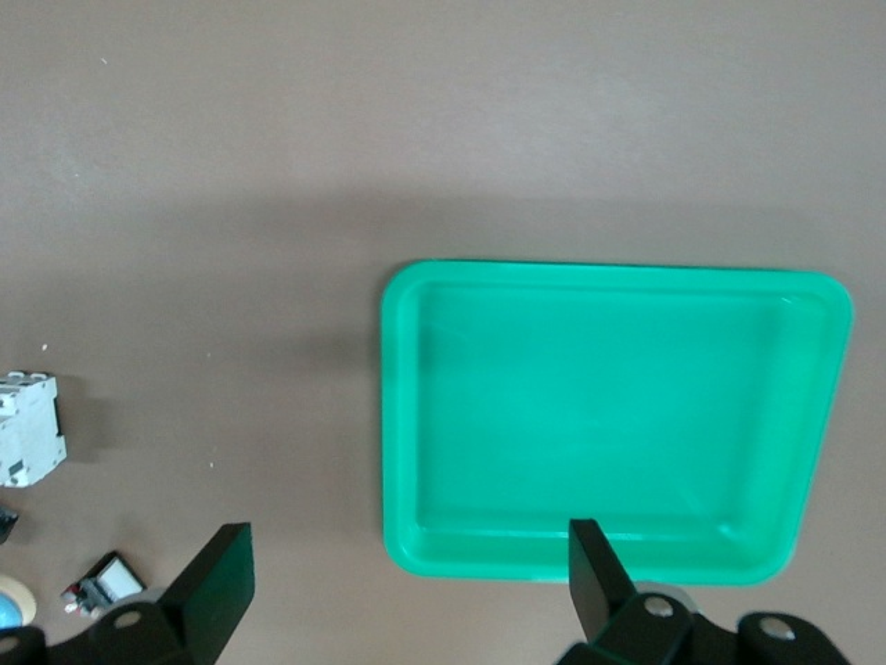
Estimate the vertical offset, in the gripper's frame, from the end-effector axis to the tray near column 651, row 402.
It's 1.0 in down.
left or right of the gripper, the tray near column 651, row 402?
Pretty sure it's right.
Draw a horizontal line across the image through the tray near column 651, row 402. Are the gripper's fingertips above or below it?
The gripper's fingertips appear below the tray near column 651, row 402 in the image.
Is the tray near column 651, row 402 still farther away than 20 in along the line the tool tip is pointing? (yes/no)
no
